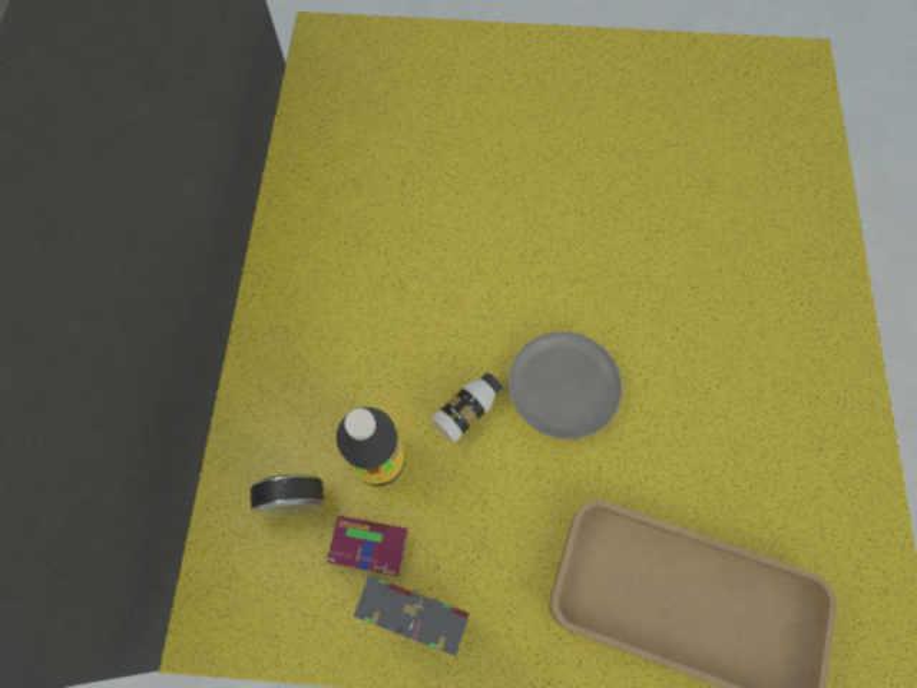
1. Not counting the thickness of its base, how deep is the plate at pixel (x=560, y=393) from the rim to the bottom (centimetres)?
1.3 centimetres
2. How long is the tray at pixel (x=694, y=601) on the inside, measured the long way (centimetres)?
29.4 centimetres
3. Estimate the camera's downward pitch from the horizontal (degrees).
68°
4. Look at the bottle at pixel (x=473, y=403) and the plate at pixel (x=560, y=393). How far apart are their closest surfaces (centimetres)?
0.9 centimetres
